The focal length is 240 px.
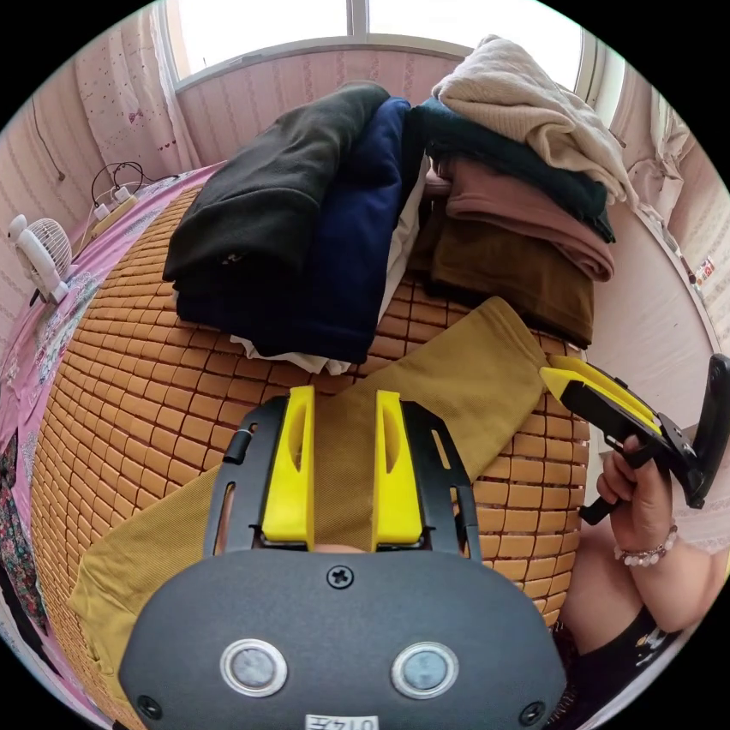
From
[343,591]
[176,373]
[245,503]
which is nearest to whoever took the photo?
[343,591]

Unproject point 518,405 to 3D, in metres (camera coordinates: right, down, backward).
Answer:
(0.109, 0.026, -0.149)

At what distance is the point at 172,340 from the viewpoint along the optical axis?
17.6 cm

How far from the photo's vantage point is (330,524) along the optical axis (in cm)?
11.6

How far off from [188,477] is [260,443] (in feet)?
0.345

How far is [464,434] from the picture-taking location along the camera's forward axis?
14.0cm

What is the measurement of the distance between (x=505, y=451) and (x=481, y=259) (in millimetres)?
157

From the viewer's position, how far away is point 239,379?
15.8 centimetres

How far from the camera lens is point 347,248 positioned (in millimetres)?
119

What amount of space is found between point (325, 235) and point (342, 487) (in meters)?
0.139

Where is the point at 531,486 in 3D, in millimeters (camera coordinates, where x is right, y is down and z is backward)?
(112, 77, -124)

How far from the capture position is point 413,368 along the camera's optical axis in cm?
16.1

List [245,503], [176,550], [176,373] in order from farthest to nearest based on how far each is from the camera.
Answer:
[176,373], [176,550], [245,503]

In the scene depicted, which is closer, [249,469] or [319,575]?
[319,575]

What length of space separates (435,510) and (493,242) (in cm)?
21.1

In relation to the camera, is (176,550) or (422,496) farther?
(176,550)

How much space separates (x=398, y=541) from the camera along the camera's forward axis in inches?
2.19

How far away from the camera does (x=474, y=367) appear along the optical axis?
16.2 centimetres

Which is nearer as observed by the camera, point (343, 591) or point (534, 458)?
point (343, 591)

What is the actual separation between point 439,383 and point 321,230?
0.117m

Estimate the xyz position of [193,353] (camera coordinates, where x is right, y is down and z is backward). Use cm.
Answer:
(-14.2, -1.2, -16.9)

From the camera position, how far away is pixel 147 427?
13.9 cm

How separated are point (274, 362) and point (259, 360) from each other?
0.041ft
